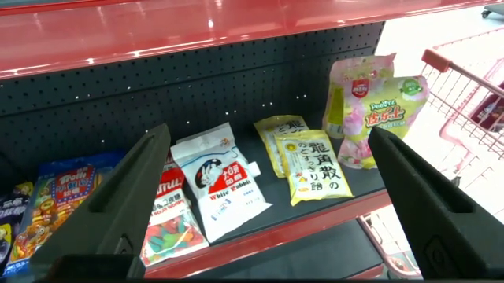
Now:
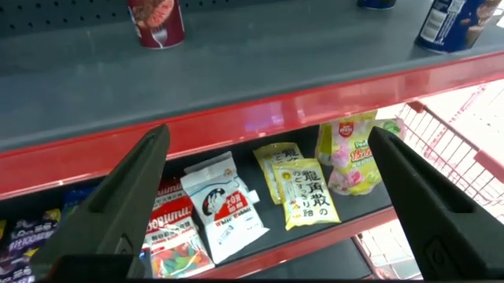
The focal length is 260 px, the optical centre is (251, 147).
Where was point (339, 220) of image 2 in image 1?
[351, 195]
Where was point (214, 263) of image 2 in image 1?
[208, 242]
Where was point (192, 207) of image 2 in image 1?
[183, 179]
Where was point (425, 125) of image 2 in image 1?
[451, 85]
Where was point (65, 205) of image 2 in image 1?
[39, 178]
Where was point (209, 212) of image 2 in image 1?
[203, 184]
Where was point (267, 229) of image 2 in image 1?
[269, 205]
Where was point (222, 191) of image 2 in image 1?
[218, 162]
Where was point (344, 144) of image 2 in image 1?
[358, 105]
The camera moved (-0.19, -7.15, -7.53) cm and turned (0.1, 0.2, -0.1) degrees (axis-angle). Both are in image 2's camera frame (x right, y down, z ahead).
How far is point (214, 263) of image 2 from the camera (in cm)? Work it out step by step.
Same point in image 1: (208, 242)
Lens distortion: small
Corrected for the turn = (208, 242) rotated by (-0.1, -0.2, 0.1) degrees = (207, 242)
Disparity in y = 242 - 263 = -21 px
Pixels from centre = 242 - 147 = 95 px
Depth = (focal length · move down - pixels from centre · move ahead) / disparity = (260 · (-7.15) - 95 · (-7.53)) / (-21) = (-1859 - (-715.35)) / (-21) = -1143.65 / (-21) = 54.5 cm
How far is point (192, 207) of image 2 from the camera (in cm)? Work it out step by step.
Same point in image 1: (183, 179)
Lens distortion: small
Corrected for the turn = (183, 179) rotated by (-0.1, -0.2, 0.1) degrees = (182, 179)
Disparity in y = 179 - 207 = -28 px
Pixels from centre = 179 - 147 = 32 px
Depth = (focal length · move down - pixels from centre · move ahead) / disparity = (260 · (-7.15) - 32 · (-7.53)) / (-28) = (-1859 - (-240.96)) / (-28) = -1618.04 / (-28) = 57.8 cm
